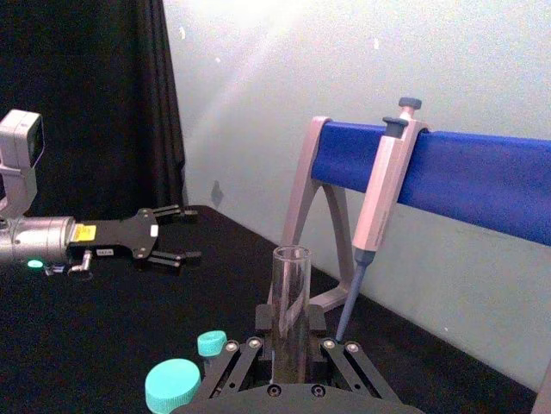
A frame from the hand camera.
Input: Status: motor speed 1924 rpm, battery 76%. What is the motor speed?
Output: The motor speed is 1924 rpm.
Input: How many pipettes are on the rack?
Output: There is one pipette on the rack.
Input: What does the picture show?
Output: A gripper holds a clear tube over a black surface, with a pipette hanging on a blue and pale stand, two turquoise-capped items nearby and another robot arm at the left.
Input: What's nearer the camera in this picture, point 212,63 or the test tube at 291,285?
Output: The test tube at 291,285
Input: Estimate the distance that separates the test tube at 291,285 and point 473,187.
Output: 0.194 meters
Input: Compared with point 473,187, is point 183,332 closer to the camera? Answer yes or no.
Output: No
